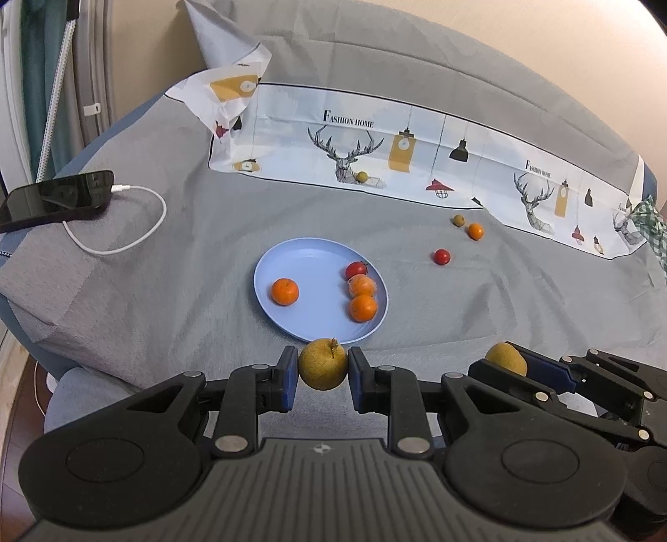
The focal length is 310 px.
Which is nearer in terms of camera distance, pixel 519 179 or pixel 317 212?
pixel 317 212

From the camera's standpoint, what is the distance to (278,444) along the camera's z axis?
61 millimetres

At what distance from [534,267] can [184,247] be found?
73.4 centimetres

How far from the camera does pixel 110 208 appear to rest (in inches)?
10.82

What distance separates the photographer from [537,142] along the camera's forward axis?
0.703 meters

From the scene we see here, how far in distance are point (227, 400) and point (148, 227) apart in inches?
12.77

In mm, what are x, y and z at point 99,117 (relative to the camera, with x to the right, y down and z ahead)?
(-608, -435, 584)

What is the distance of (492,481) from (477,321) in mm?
481

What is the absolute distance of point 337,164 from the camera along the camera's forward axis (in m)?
0.723

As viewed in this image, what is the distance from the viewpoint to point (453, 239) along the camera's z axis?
0.628 metres

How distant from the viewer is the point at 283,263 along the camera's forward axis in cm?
47.0

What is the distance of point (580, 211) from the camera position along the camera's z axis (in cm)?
80.9

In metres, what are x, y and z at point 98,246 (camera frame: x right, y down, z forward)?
(-0.225, -0.032, 0.246)

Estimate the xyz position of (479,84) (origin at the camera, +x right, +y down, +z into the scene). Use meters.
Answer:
(0.402, -0.507, 0.620)

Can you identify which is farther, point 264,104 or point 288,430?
point 264,104

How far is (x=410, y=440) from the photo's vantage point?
6.1 centimetres

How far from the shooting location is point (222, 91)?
555 mm

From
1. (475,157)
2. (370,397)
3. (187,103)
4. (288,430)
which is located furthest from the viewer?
(475,157)

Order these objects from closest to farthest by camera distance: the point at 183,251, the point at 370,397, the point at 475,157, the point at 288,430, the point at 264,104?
the point at 370,397 < the point at 288,430 < the point at 183,251 < the point at 264,104 < the point at 475,157

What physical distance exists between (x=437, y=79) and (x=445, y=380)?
78.5 cm

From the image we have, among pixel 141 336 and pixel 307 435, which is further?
pixel 307 435

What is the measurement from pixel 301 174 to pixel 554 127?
2.603ft

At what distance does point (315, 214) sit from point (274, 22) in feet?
1.576
